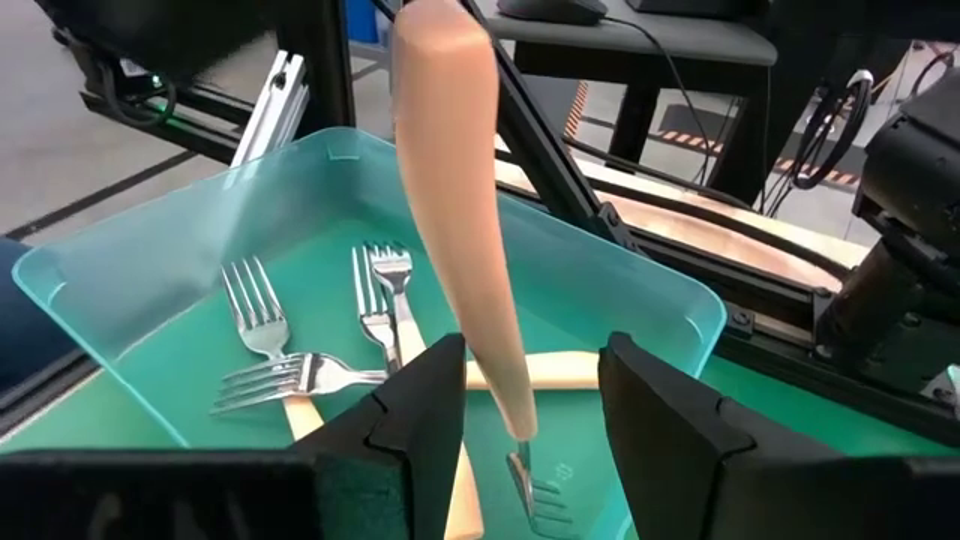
lateral offset of the teal tray @ 179,257 from the gripper fingers?
A) left: 17.7 cm B) right: 17.7 cm
Answer: A)
how far do I still have to push forward to be even with the teal tray @ 179,257
A) 27.8 cm B) 15.1 cm
Answer: B)
